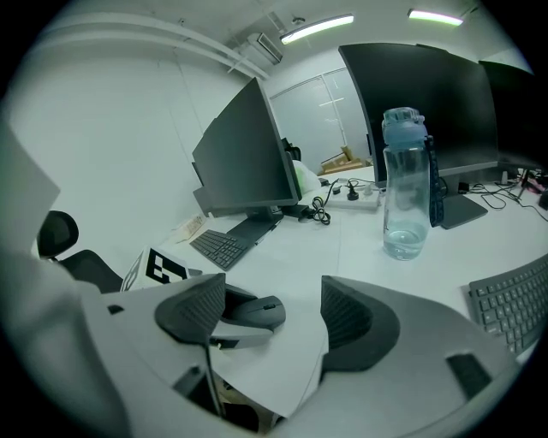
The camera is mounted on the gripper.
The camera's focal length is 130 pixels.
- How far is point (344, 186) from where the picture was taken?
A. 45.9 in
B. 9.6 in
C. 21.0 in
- C. 21.0 in
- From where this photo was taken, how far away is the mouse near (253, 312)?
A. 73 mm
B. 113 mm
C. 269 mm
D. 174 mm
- D. 174 mm
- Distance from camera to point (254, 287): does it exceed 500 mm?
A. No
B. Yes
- A. No
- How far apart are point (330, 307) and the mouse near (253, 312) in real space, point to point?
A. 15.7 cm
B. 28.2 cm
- A. 15.7 cm
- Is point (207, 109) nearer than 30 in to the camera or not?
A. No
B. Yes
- A. No
